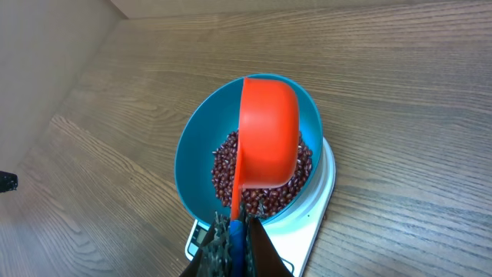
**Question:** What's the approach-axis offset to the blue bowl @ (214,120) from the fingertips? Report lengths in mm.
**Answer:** 227 mm.

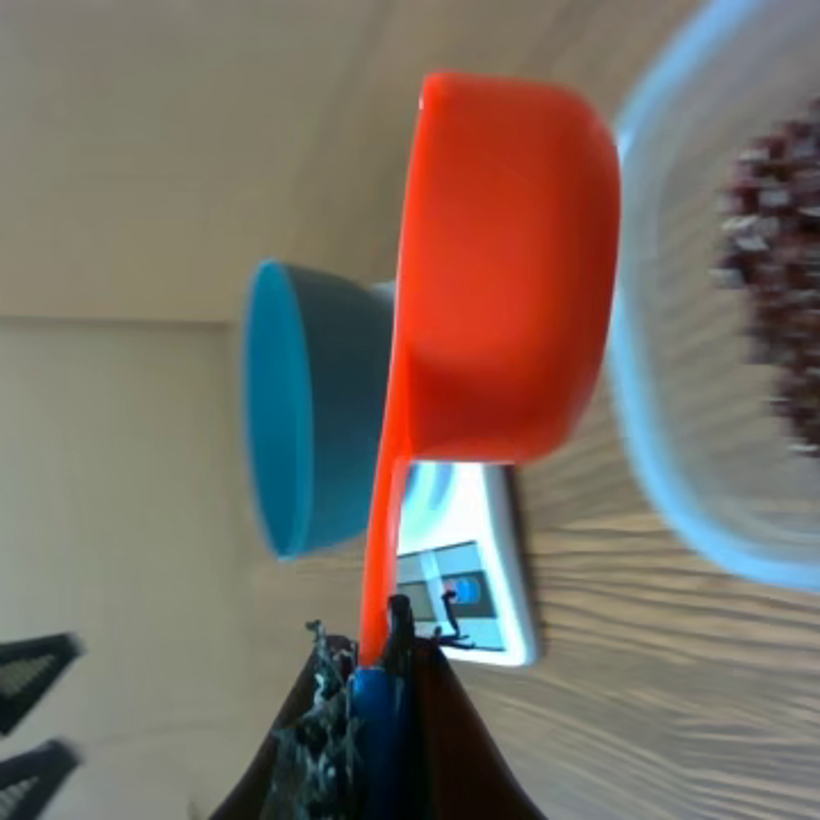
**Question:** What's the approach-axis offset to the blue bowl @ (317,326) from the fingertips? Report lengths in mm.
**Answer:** 260 mm.

